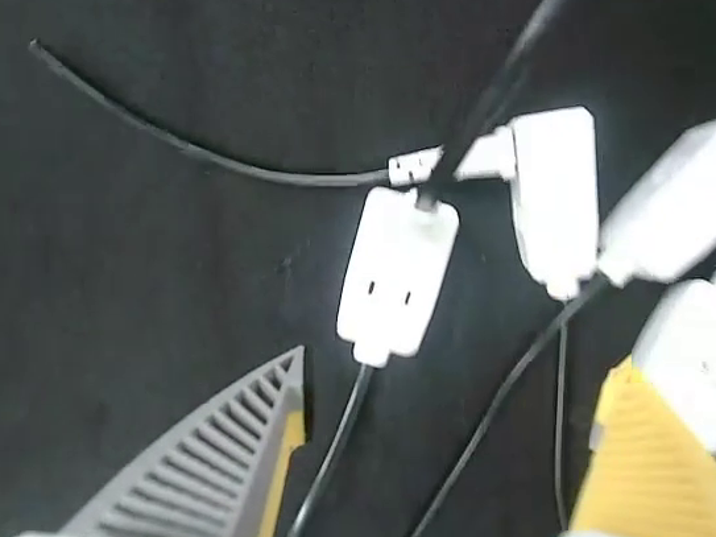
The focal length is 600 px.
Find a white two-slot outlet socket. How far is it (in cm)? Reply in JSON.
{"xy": [390, 279], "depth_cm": 18.3}
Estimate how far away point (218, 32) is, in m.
0.20
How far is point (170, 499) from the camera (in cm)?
8.5
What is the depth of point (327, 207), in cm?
20.1
